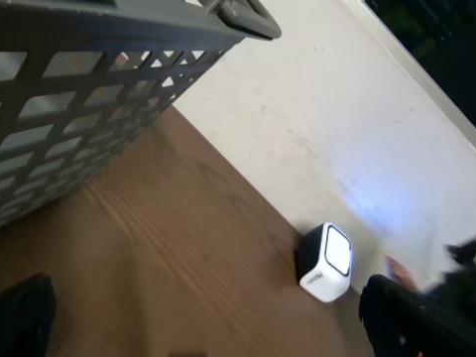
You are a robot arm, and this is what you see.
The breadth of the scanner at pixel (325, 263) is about 3.9 in.
